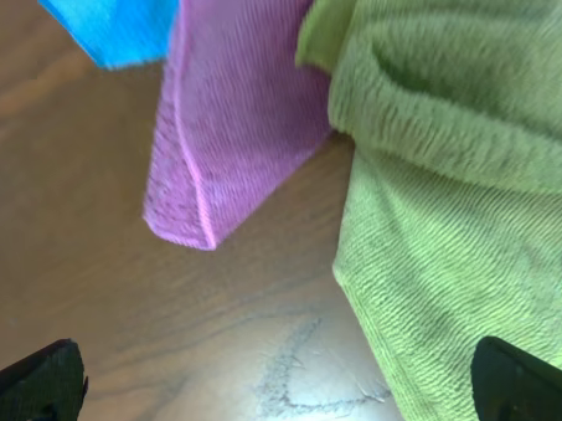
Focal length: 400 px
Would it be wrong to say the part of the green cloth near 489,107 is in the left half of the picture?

yes

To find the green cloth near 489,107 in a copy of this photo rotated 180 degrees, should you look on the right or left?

left

